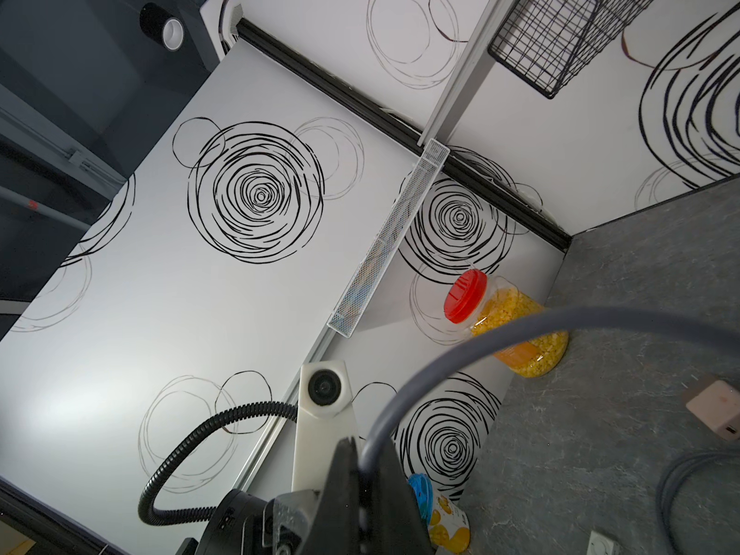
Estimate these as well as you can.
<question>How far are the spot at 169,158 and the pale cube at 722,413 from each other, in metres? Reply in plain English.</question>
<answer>Straight-line distance, the spot at 169,158 to the pale cube at 722,413: 0.97 meters.</answer>
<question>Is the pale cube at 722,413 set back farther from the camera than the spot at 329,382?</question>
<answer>yes</answer>
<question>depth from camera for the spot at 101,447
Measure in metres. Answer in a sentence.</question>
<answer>In camera coordinates, the spot at 101,447 has a depth of 0.59 meters.</answer>
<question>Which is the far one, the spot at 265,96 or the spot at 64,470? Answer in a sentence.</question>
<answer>Of the spot at 265,96 and the spot at 64,470, the more remote from the camera is the spot at 265,96.</answer>
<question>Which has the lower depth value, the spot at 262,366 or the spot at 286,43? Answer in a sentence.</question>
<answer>Between the spot at 262,366 and the spot at 286,43, the one closer to the camera is the spot at 262,366.</answer>
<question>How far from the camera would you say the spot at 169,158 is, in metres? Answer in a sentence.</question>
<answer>The estimated depth of the spot at 169,158 from the camera is 0.70 meters.</answer>
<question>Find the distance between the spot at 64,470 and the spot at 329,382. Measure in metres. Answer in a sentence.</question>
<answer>distance from the spot at 64,470 to the spot at 329,382 is roughly 0.72 meters</answer>
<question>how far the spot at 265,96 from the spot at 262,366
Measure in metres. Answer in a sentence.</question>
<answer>The segment joining the spot at 265,96 and the spot at 262,366 has a length of 0.60 meters.</answer>
